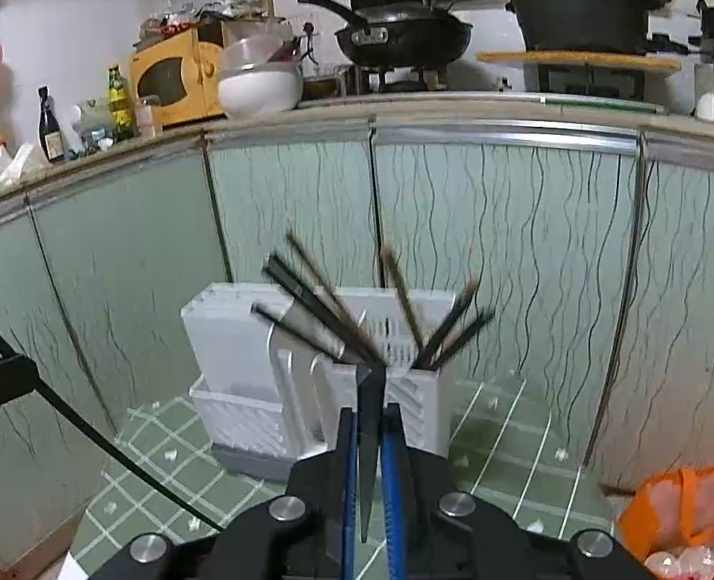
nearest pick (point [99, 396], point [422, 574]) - point [422, 574]
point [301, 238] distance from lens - 36.8 in
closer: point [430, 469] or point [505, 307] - point [430, 469]
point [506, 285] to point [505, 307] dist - 1.7 in
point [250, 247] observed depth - 40.7 in
